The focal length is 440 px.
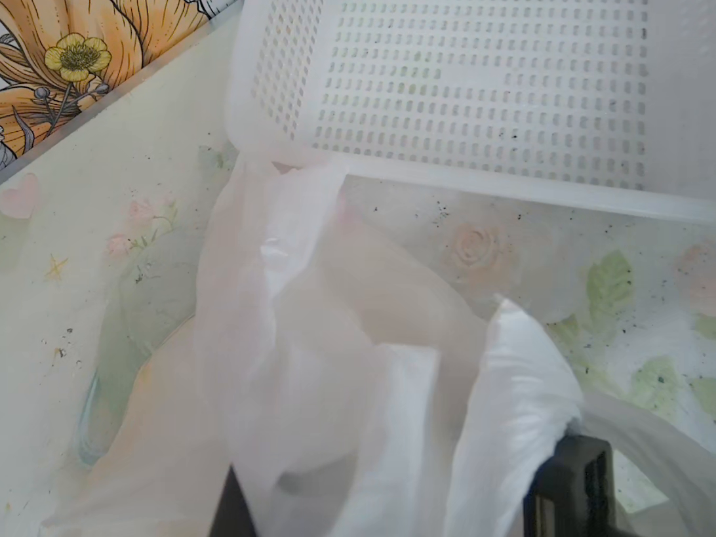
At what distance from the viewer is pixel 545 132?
388 millimetres

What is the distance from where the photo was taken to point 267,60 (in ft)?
1.051

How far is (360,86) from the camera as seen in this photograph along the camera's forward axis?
401mm

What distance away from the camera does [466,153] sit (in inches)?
15.26

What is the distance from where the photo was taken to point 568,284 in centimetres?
37.4

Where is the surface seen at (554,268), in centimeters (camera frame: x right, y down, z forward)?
(14.3, -0.4, 37.6)

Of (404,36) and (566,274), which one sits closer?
(566,274)

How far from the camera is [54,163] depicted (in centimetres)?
41.3

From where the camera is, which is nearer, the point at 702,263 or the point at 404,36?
the point at 702,263

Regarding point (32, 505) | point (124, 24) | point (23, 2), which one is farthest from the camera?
point (124, 24)

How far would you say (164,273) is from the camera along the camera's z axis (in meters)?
0.389

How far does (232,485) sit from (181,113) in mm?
417

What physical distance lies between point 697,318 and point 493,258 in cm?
13.1

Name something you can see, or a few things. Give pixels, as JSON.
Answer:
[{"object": "plastic bag", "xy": [332, 372]}]

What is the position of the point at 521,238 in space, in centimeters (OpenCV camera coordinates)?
(12.3, -2.5, 38.1)

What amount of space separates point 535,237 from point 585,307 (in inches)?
2.24

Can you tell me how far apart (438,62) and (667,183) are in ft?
0.625

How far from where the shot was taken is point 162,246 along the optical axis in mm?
393
